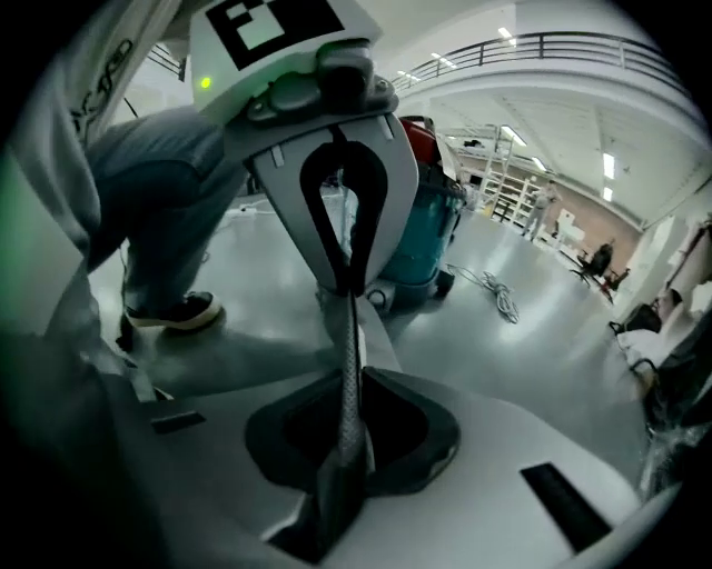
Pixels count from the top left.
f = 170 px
<question>how far away is the spot at (376,227) from the camera in this shot</question>
<answer>Approximately 10.5 cm.</answer>
<question>What distance is there between the spot at (332,268) and the spot at (375,132)?</question>
<answer>Somewhere around 9.4 cm.</answer>
<question>How much distance separates the camera from the spot at (332,268)?</question>
<answer>Roughly 11.4 cm.</answer>
<question>I'm wondering how far the spot at (284,140) is from the spot at (389,216).</question>
<answer>Somewhere around 8.2 cm.</answer>
<question>So how far away from us is the spot at (375,132) in this picture?</question>
<answer>Maybe 8.3 cm.</answer>
